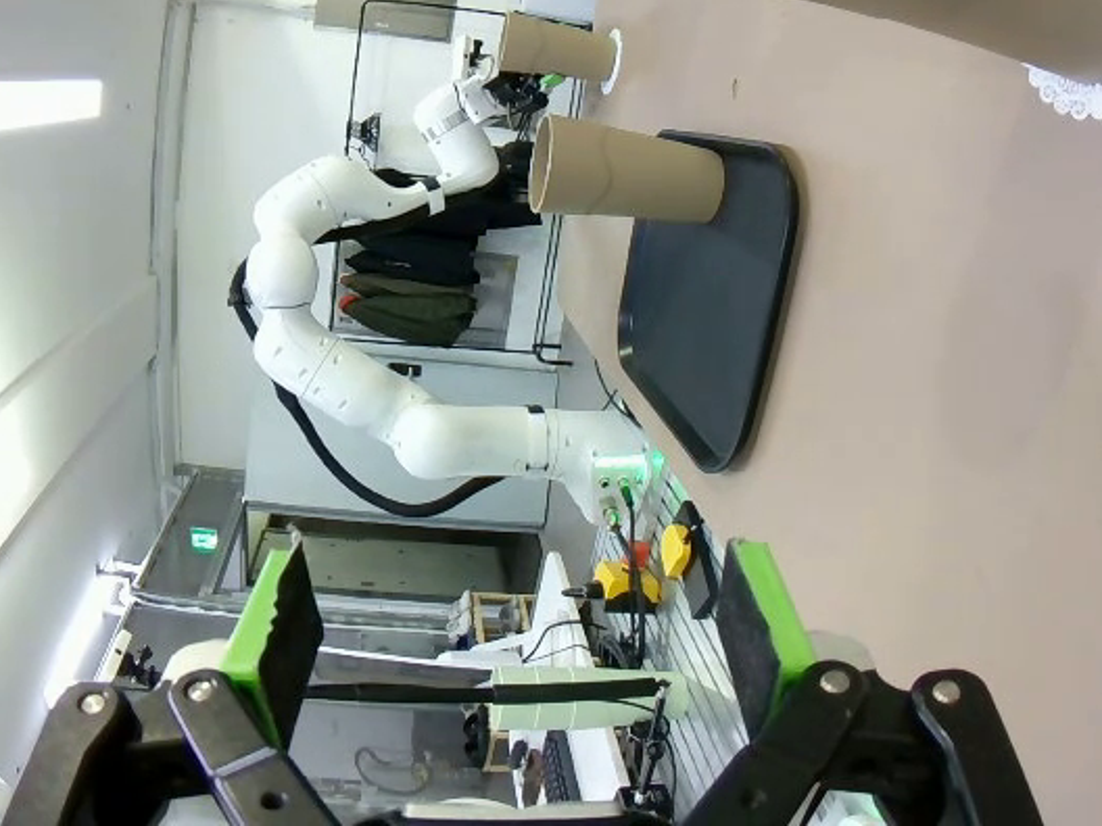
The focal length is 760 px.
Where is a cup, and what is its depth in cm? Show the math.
Pixel: (589, 167)
Endpoints: (624, 216), (630, 133)
Apparent size = sqrt((630 - 624)**2 + (216 - 133)**2) = 83 px
Real size ~ 7.1 cm
Distance = focal length * real size / apparent size = 760 * 7.1 / 83 = 65.0 cm
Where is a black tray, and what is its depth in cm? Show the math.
Pixel: (706, 284)
Endpoints: (678, 438), (732, 138)
Apparent size = sqrt((732 - 678)**2 + (438 - 138)**2) = 305 px
Real size ~ 26.7 cm
Distance = focal length * real size / apparent size = 760 * 26.7 / 305 = 66.5 cm
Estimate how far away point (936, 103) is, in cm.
35.1
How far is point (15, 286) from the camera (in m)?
2.440
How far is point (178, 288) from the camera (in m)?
4.303
